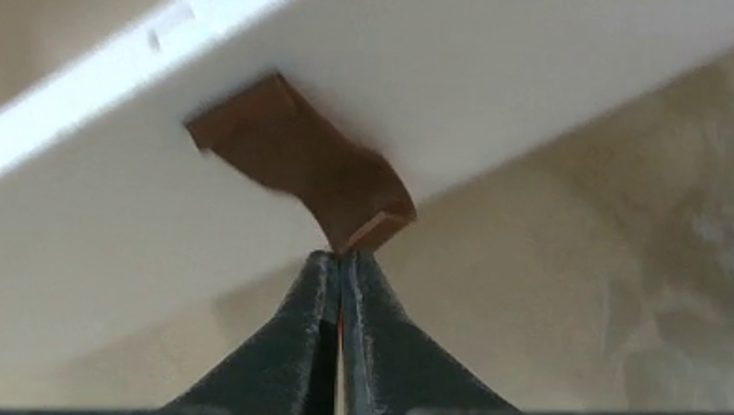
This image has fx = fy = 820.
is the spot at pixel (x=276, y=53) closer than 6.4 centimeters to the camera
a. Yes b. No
b
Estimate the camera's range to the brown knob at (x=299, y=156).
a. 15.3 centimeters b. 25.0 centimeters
a
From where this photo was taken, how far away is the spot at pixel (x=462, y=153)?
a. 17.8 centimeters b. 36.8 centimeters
a
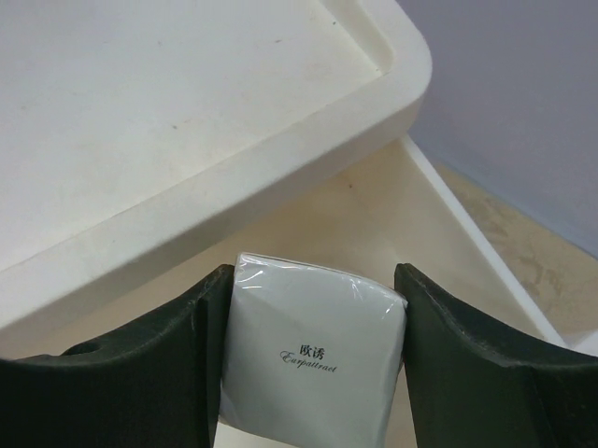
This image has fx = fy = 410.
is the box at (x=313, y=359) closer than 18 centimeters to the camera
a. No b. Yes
b
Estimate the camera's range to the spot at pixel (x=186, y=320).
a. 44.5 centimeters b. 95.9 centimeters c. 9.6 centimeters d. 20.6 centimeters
c
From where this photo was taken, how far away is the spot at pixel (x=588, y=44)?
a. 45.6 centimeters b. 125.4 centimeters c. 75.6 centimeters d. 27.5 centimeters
d
